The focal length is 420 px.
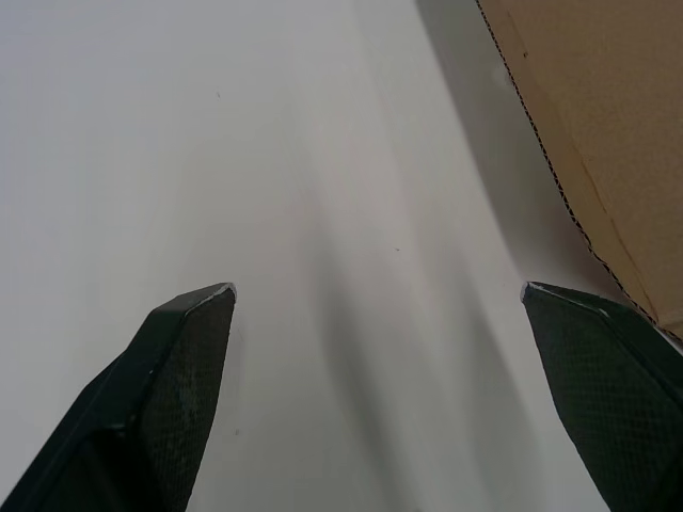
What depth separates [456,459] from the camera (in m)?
0.11

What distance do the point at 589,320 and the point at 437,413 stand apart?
0.182ft

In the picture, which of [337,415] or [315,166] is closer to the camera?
[337,415]

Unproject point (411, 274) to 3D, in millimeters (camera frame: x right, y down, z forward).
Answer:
(21, 6, 132)

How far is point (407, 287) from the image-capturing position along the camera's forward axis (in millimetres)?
130

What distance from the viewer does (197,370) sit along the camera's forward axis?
77 millimetres

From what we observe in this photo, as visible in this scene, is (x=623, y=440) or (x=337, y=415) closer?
(x=623, y=440)

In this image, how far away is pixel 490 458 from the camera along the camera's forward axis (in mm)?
110

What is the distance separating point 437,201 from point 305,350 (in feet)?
0.21

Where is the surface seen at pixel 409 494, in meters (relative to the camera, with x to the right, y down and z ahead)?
(0.017, 0.062, 0.109)

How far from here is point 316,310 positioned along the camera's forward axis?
12.9cm

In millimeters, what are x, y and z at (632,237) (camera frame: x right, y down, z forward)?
(67, -4, 96)

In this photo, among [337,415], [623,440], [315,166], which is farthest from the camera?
[315,166]

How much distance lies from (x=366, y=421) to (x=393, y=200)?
7.1 cm

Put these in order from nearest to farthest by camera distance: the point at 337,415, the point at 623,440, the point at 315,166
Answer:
1. the point at 623,440
2. the point at 337,415
3. the point at 315,166

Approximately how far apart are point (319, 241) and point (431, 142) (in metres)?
0.06

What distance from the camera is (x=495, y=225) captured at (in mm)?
136

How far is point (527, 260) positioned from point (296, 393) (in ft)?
0.26

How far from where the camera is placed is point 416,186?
0.473ft

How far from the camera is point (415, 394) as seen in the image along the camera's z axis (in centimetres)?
11.8

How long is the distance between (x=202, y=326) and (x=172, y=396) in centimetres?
1.6

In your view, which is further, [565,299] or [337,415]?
[337,415]

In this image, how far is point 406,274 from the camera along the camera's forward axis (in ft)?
0.43
